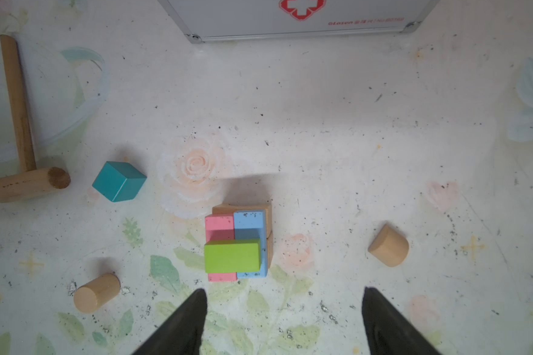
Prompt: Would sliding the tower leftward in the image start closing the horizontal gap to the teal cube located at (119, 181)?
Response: yes

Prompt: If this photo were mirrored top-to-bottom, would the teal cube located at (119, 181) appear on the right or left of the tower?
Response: left

